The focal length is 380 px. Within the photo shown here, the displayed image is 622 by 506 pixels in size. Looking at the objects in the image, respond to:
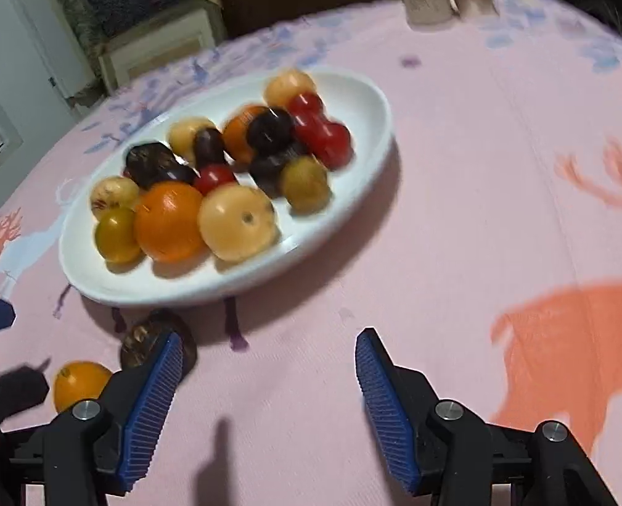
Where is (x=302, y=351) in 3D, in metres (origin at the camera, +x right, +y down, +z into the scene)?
(-0.003, 0.044, 0.168)

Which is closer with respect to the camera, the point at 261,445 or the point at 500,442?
the point at 500,442

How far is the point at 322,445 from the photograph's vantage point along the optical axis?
135 mm

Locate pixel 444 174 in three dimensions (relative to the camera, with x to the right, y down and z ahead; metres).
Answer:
(0.083, -0.047, 0.221)

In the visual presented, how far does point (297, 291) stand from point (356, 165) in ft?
0.29

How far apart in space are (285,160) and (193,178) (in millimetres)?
76

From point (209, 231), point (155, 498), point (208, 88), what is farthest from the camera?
point (208, 88)

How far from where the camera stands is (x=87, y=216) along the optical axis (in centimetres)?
27.1

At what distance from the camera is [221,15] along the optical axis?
1198 millimetres

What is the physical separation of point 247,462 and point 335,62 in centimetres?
41.4

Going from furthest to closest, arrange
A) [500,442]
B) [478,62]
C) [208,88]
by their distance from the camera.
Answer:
[208,88], [478,62], [500,442]

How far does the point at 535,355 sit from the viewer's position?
0.431ft

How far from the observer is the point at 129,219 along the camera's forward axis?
0.22 meters

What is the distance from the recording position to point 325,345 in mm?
166

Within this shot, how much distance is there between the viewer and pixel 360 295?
0.18m

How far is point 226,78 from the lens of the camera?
0.48 meters

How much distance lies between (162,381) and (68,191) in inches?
15.42

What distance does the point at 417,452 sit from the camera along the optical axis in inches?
2.78

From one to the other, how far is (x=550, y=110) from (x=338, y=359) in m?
0.24

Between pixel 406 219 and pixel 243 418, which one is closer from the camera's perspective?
pixel 243 418

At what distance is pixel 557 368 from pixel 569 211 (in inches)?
3.64

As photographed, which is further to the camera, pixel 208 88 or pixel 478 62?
pixel 208 88

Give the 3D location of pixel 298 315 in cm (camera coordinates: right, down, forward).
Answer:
(-0.6, 3.0, 18.3)
